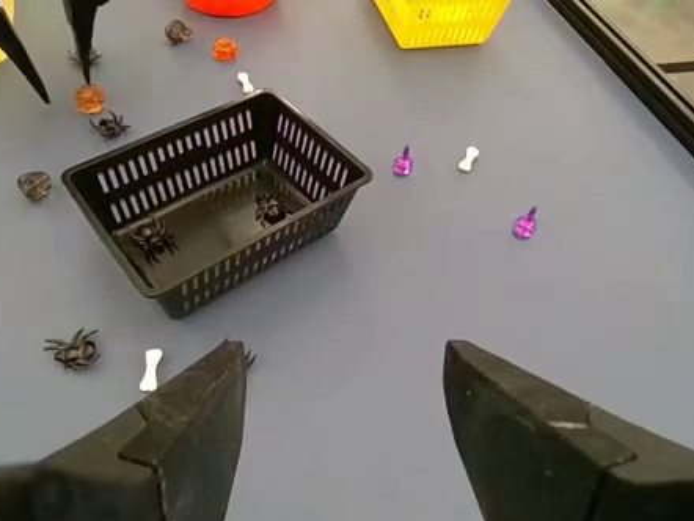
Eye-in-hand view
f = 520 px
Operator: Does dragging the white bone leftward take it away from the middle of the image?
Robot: yes
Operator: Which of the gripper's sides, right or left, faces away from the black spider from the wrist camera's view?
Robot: right
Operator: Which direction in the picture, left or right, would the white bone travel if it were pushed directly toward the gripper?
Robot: right
